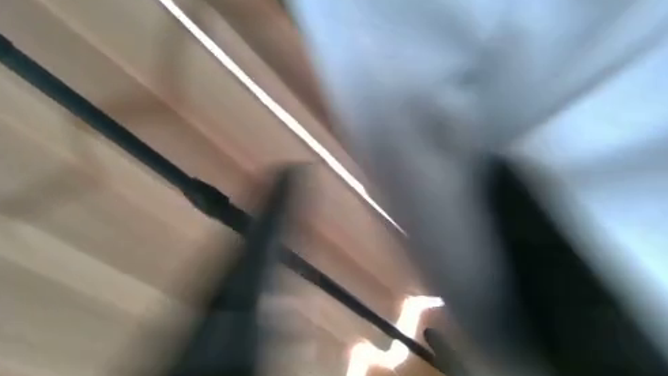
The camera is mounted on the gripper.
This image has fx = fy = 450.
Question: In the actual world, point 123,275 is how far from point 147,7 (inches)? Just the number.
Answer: 18.3

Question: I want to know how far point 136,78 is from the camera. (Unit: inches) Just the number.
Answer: 28.0

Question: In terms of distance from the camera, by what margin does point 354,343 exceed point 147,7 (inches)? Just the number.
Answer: 24.2

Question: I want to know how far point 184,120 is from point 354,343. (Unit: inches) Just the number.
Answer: 31.6

